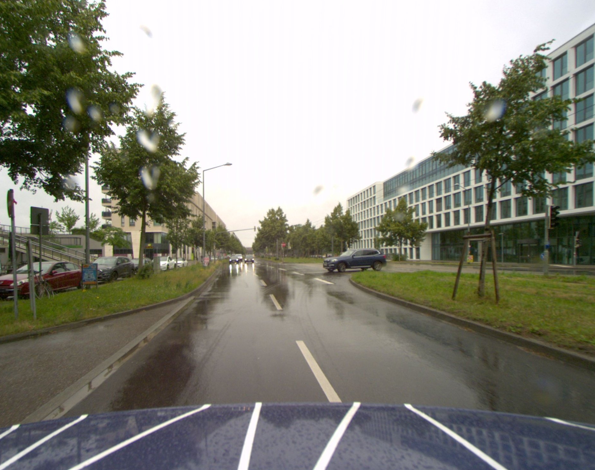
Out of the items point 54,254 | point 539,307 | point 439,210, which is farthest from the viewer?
point 439,210

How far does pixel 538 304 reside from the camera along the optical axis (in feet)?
30.6

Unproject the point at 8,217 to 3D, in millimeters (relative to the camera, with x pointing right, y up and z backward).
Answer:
(-6165, 399, -5459)

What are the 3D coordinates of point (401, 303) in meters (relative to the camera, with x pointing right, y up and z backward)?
(2.88, -1.99, -8.64)

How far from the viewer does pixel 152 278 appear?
50.5 ft

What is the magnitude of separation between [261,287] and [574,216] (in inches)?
1765

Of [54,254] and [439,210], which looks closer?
[54,254]

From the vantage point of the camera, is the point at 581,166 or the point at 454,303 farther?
the point at 454,303

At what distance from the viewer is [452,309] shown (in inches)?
305

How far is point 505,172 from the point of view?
7837 millimetres

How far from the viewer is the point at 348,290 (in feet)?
42.5

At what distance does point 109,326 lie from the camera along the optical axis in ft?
20.4

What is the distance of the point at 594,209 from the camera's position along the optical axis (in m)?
39.1

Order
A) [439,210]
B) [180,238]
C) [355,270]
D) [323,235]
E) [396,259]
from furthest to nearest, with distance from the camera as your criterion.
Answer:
[439,210], [323,235], [396,259], [180,238], [355,270]

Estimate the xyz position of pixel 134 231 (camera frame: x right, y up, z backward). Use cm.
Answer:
(-3610, 79, -5977)

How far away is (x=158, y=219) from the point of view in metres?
14.8

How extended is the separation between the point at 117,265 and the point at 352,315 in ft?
50.8

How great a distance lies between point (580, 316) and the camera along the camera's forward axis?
7.77 meters

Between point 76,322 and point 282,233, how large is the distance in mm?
46095

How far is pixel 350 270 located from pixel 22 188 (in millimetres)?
18605

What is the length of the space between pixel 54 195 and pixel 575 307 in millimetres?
15110

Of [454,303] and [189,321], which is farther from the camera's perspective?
[454,303]

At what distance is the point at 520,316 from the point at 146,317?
9089 millimetres
